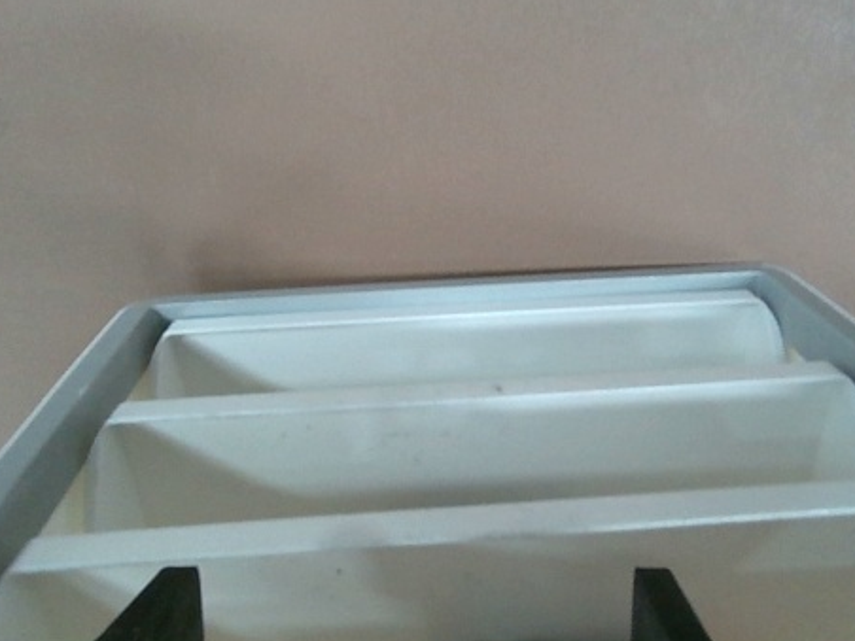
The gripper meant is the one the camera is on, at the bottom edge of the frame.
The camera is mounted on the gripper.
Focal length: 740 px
Prompt: How far do the fingertips need to slide left or right to match up with the top drawer at (401, 600) (centimetres)?
Response: Left: 0.6 centimetres

